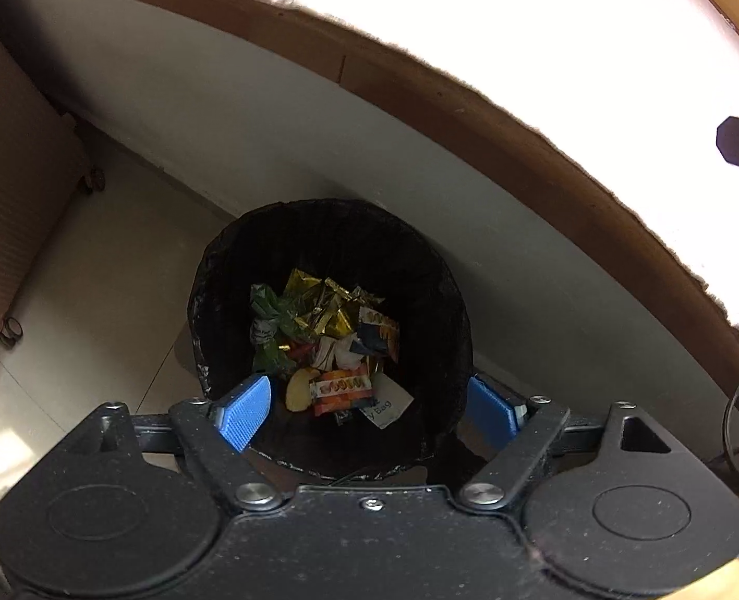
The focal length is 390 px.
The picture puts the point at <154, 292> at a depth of 708 mm.
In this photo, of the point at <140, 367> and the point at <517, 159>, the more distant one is the point at <140, 367>.
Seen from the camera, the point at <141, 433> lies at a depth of 89 mm.
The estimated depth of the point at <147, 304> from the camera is 703 mm.
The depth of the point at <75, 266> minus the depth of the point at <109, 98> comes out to 202 mm.
